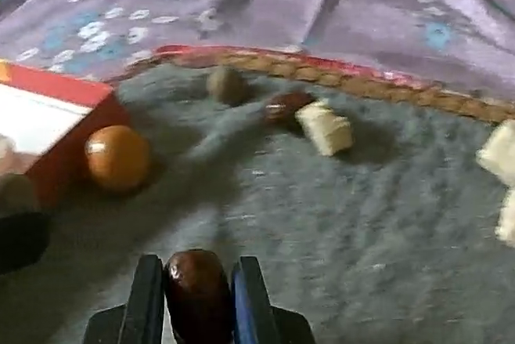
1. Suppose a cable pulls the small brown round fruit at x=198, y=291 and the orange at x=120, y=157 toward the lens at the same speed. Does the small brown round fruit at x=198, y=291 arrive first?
yes
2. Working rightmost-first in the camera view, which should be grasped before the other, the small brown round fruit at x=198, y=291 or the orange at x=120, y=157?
the small brown round fruit
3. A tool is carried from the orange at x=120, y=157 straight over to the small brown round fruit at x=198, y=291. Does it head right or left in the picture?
right
